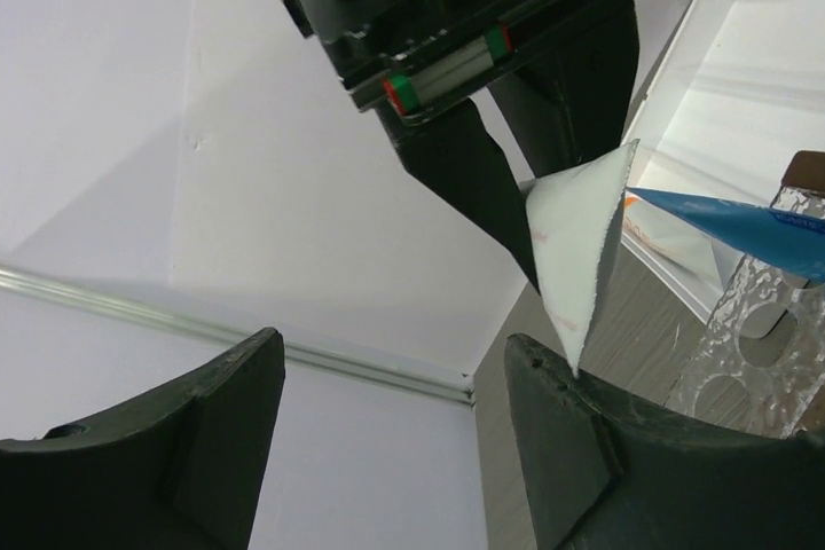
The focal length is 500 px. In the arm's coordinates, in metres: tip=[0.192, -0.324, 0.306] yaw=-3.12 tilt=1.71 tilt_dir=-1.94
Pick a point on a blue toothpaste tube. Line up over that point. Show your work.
Blue toothpaste tube: at (801, 243)
Where the gripper would land: right of the picture
Offset right in the picture ~ 0.063 m, ignoring height (the point only appears left of the landing spot because of the viewpoint)
Offset up in the picture ~ 0.080 m
Picture right, in the arm's axes = (cos(yaw), sin(yaw)) = (cos(-3.12), sin(-3.12)) = (-1.000, -0.022)
Picture up, in the arm's axes = (-sin(yaw), cos(yaw)) = (0.022, -1.000)
Move = offset right * picture right + offset up * picture up = 0.063 * (-1.000, -0.022) + 0.080 * (0.022, -1.000) = (-0.061, -0.081) m
Target = tip + move = (0.192, -0.324) + (-0.061, -0.081) = (0.131, -0.405) m
Distance to move = sqrt((-0.061)**2 + (-0.081)**2) = 0.101 m
Already lined up (within 0.02 m)? 0.101 >= 0.02, so no
